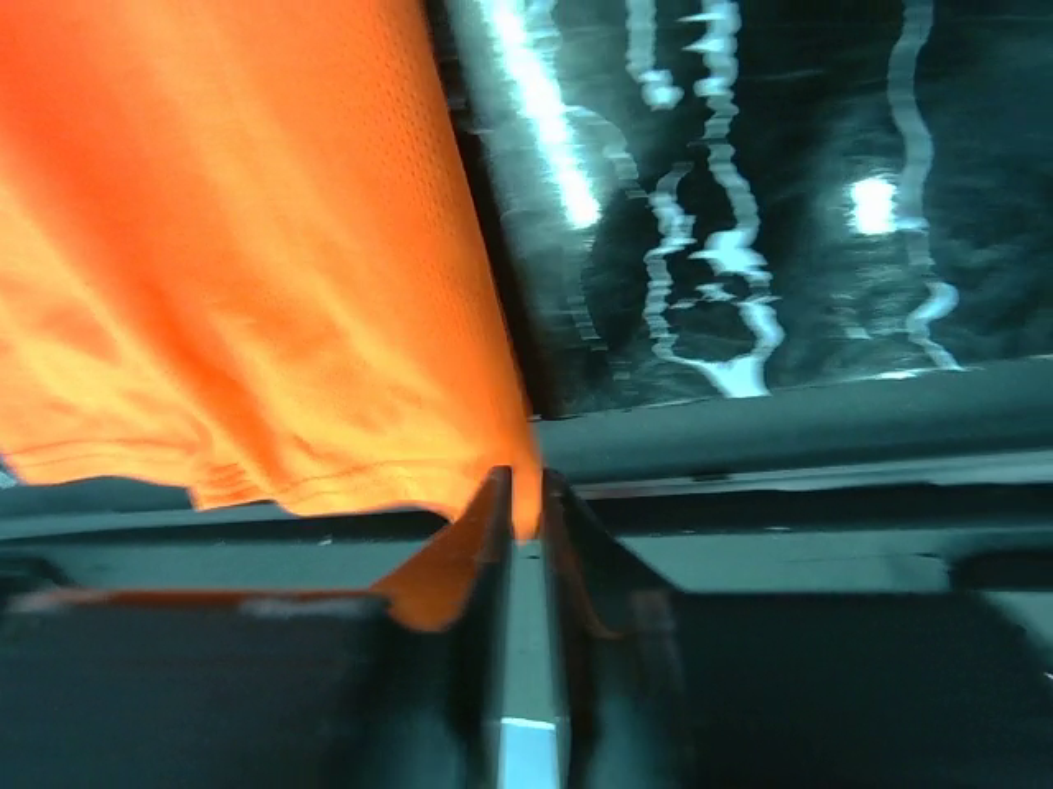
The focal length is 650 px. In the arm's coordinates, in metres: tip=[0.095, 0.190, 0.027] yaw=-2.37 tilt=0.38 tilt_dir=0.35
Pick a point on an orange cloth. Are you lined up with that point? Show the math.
Orange cloth: at (250, 311)
Spot straight below the gripper: (544, 445)
Error right in the image ≈ -0.075 m
Error up in the image ≈ 0.027 m
Image right, in the arm's axes = (cos(yaw), sin(yaw)) = (cos(-2.37), sin(-2.37)) = (-0.717, -0.697)
Image up, in the arm's axes = (-sin(yaw), cos(yaw)) = (0.697, -0.717)
Move = error right × image right + error up × image up = -0.075 × (-0.717, -0.697) + 0.027 × (0.697, -0.717) = (0.073, 0.033) m
Target = tip + move = (0.095, 0.190) + (0.073, 0.033) = (0.168, 0.223) m
Length of the move = √(0.073² + 0.033²) = 0.080 m
Lined up (within 0.02 m)? 0.080 ≥ 0.02, so no
